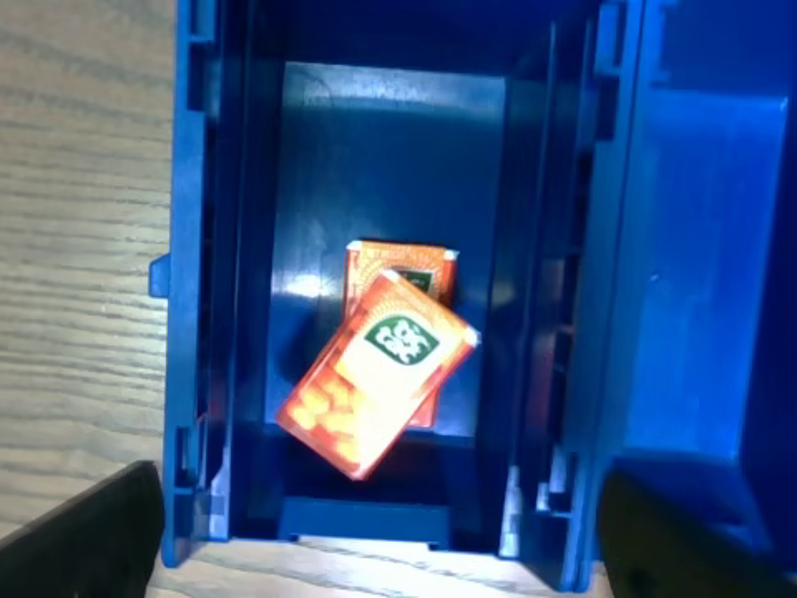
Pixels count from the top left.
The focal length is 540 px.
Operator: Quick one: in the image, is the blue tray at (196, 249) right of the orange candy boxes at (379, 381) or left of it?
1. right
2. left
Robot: 2. left
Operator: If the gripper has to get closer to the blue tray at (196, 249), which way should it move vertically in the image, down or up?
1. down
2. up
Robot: 2. up
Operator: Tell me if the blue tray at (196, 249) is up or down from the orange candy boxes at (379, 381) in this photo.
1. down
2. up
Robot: 2. up
